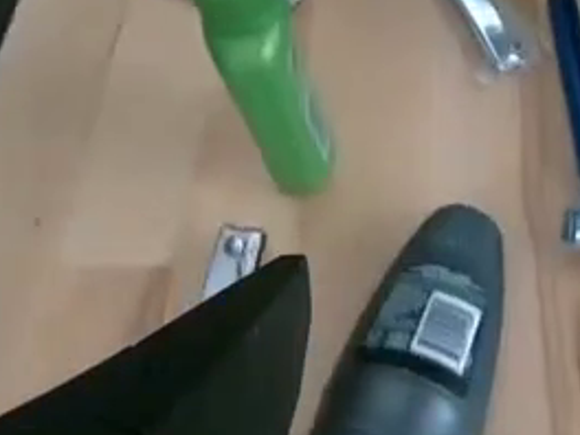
Depth estimate for the surface at <570, 321>, please.

220 millimetres

Depth estimate for the surface at <348, 84>, please.

279 millimetres

Depth estimate for the surface at <510, 201>, please.

242 millimetres

Depth estimate for the surface at <374, 240>, please.

249 millimetres

Depth estimate for the surface at <436, 121>, please.

263 millimetres

Depth estimate for the surface at <220, 403>, please.

76 millimetres

